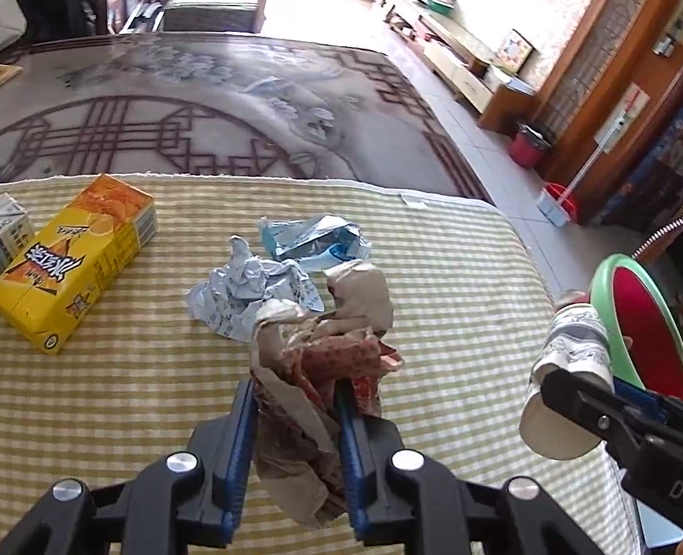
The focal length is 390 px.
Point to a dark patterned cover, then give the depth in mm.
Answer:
[189,106], 387 mm

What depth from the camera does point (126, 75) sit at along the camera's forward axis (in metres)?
0.399

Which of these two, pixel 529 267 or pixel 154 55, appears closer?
pixel 529 267

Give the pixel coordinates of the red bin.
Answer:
(646, 331)

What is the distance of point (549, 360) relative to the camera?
0.156 m

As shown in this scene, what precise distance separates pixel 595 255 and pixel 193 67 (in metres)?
2.335

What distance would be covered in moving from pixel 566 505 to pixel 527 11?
3180 mm

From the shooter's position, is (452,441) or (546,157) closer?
(452,441)

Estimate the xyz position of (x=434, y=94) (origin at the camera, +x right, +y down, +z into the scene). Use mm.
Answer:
(694, -1317, 2511)

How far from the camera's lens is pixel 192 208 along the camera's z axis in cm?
30.0

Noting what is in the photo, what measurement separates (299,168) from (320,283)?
137 mm

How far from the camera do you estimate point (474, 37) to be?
271.8 centimetres

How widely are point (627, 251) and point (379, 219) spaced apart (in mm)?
2786

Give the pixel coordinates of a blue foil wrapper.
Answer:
[314,241]

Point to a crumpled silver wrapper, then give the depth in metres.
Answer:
(245, 288), 0.225 metres

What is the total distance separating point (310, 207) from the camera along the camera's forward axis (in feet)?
1.116

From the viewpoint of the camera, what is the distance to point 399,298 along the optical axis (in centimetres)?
31.1

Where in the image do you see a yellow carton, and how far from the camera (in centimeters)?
(82,263), 20.2 centimeters

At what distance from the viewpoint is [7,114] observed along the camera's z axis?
306mm

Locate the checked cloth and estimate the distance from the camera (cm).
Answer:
(51, 463), 16.0 cm

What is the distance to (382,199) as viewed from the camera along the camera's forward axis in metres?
0.377

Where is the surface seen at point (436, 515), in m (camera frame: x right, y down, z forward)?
(0.019, 0.044, 0.061)

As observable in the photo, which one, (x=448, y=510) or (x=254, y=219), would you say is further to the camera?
(x=254, y=219)
